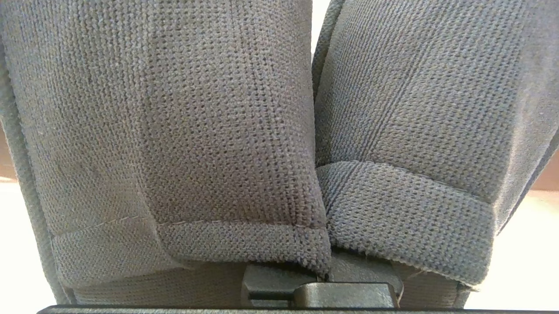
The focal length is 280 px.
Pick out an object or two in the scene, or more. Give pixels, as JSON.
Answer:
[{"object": "slippers", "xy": [279, 131]}]

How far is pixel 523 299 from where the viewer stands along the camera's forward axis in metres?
0.704

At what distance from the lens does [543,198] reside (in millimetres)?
922

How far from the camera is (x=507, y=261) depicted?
0.771 meters
